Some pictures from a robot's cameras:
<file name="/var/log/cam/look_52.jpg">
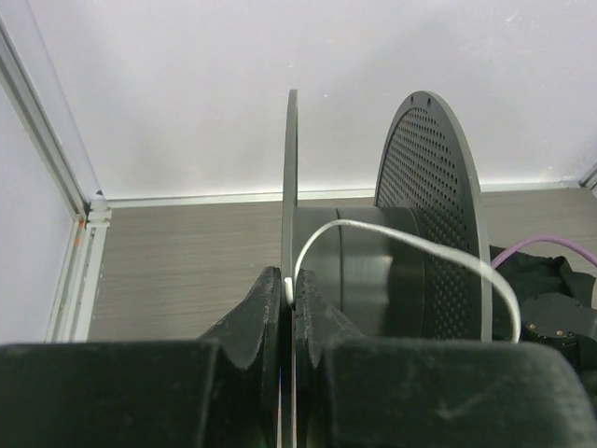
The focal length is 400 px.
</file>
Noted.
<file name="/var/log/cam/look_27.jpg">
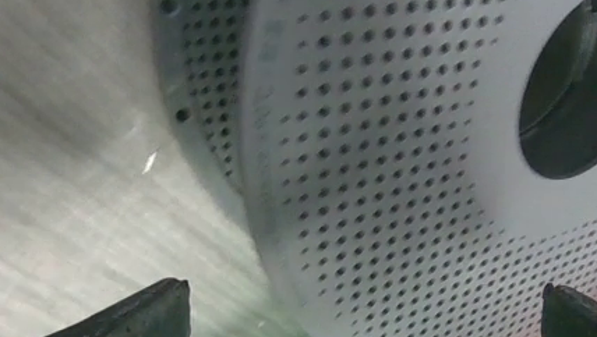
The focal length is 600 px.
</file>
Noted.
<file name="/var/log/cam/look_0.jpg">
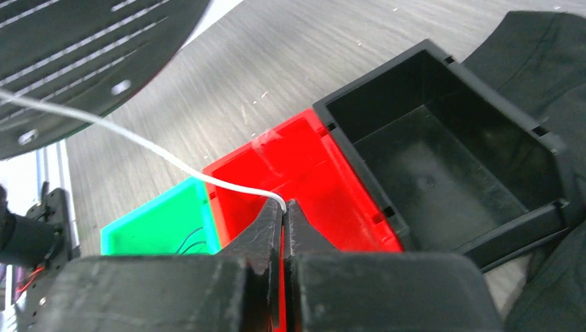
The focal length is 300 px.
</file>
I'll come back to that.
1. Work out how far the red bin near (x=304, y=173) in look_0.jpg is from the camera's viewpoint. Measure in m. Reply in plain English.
In camera coordinates, the red bin near (x=304, y=173) in look_0.jpg has a depth of 0.332 m.
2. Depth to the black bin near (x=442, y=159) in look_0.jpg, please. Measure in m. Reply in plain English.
The camera is separated from the black bin near (x=442, y=159) in look_0.jpg by 0.286 m.
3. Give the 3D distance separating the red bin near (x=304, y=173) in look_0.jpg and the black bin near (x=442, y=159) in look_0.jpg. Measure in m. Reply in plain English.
The straight-line distance between the red bin near (x=304, y=173) in look_0.jpg and the black bin near (x=442, y=159) in look_0.jpg is 0.139 m.
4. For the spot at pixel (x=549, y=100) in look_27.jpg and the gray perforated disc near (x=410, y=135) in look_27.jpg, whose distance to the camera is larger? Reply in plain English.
Out of the spot at pixel (x=549, y=100) in look_27.jpg and the gray perforated disc near (x=410, y=135) in look_27.jpg, the one further from the camera is the spot at pixel (x=549, y=100) in look_27.jpg.
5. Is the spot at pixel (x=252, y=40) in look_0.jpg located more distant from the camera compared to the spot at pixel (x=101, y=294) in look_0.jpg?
Yes
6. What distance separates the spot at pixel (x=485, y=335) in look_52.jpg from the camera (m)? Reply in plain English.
The spot at pixel (x=485, y=335) in look_52.jpg appears at a camera distance of 0.129 m.
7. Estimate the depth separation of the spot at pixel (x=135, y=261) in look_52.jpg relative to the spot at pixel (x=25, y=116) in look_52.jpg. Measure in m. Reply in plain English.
The camera's distance to the spot at pixel (x=135, y=261) in look_52.jpg is greater than its distance to the spot at pixel (x=25, y=116) in look_52.jpg by 0.111 m.
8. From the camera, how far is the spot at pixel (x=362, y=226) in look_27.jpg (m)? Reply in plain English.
The photo places the spot at pixel (x=362, y=226) in look_27.jpg at a depth of 0.135 m.
